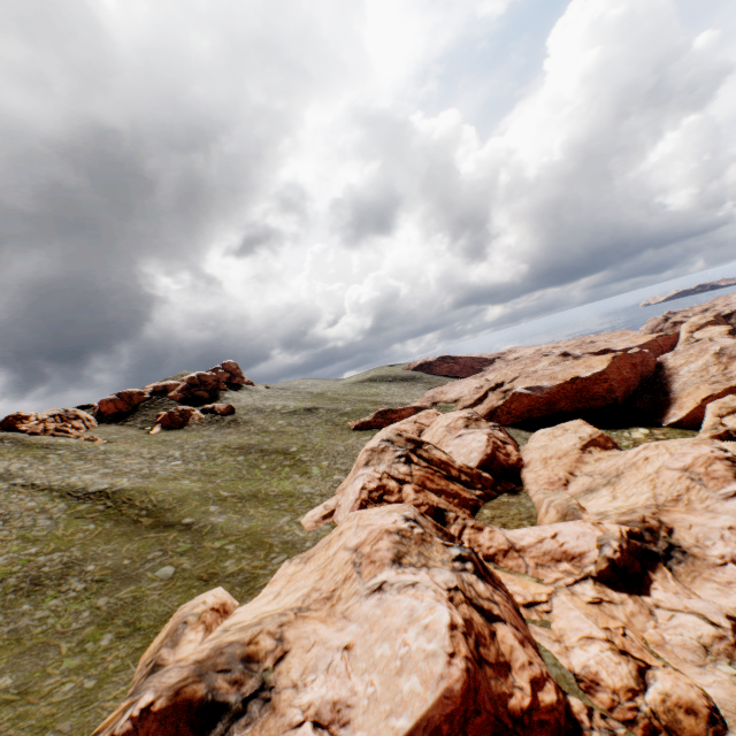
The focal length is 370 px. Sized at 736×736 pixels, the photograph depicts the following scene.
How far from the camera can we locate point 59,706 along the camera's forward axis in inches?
671

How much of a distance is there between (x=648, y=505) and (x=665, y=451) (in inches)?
263

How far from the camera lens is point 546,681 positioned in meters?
15.7

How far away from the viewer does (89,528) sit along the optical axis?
3095 centimetres

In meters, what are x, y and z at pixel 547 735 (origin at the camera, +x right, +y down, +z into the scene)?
(6.95, 14.18, 14.20)

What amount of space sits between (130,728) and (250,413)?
190 ft

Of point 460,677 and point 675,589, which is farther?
point 675,589

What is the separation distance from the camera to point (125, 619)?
2245cm

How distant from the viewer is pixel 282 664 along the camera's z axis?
1688 centimetres

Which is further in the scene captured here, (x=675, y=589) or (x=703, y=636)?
(x=675, y=589)

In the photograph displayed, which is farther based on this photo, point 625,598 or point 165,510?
point 165,510

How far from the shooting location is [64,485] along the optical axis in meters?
36.6

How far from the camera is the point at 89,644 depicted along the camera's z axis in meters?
20.7

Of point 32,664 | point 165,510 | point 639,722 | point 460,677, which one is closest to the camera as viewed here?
point 460,677

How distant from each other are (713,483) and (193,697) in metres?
36.4

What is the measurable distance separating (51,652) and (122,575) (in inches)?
238

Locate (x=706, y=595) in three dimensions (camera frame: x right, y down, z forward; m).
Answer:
(20.43, 13.70, 22.20)

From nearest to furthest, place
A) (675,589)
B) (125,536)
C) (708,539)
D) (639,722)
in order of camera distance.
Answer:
(639,722) < (675,589) < (708,539) < (125,536)

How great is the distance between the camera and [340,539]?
2450 cm

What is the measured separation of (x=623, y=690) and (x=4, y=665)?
30602 mm

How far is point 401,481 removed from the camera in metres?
33.7

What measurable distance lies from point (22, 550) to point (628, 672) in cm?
3975

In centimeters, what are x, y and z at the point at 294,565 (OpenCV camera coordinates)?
(-521, 1406, 2623)
